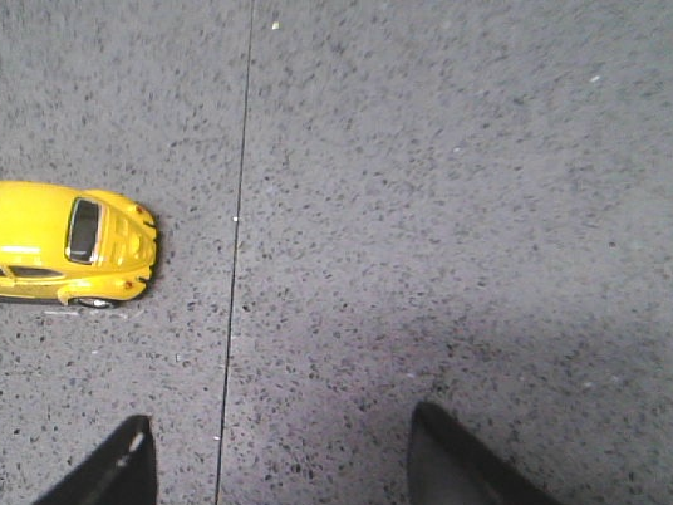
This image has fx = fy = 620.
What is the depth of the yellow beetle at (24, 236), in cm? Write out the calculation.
Real span ~ 4.5 cm
Opposite edges: (23, 296), (26, 182)
Apparent span = sqrt((26 - 23)**2 + (296 - 182)**2) = 114 px
Distance from the camera = focal length * real span / apparent span = 620 * 4.5 / 114 = 24.5 cm
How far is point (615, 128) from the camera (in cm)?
27.0
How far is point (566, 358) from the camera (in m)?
0.24
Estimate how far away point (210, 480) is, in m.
0.24
